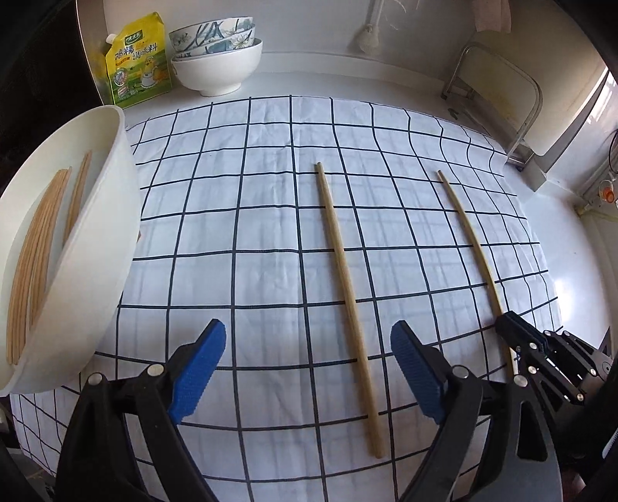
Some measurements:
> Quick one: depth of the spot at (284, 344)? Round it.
14 centimeters
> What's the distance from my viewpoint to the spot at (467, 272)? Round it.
17 centimeters
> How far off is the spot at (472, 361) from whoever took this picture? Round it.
14 centimeters
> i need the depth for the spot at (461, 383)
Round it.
6 centimeters
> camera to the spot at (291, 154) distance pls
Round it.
21 centimeters
